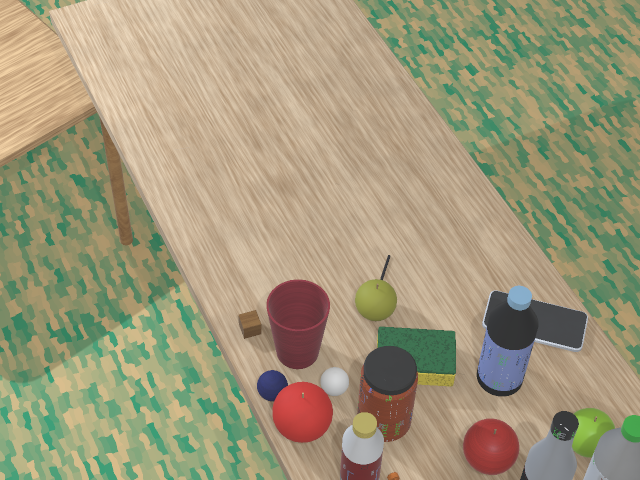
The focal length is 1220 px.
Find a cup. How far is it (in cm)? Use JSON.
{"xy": [298, 313], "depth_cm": 173.0}
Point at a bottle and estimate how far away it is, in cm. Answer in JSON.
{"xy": [362, 449], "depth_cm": 152.3}
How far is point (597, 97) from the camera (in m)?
3.030
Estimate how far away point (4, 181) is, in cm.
281.6
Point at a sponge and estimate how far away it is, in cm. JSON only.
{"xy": [425, 351], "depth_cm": 170.6}
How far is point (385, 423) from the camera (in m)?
1.613
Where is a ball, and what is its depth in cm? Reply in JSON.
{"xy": [334, 381], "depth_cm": 167.3}
